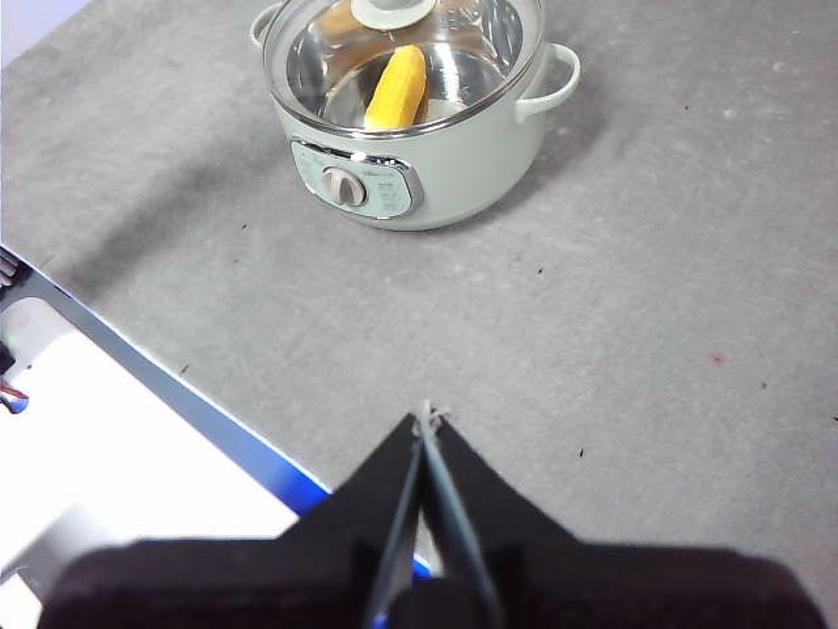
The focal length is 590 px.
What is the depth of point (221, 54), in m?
0.723
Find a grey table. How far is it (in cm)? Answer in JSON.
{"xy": [629, 329], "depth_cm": 48.6}
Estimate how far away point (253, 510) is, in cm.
46.2
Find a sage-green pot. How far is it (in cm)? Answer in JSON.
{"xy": [445, 163], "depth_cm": 46.9}
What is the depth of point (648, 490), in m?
0.425
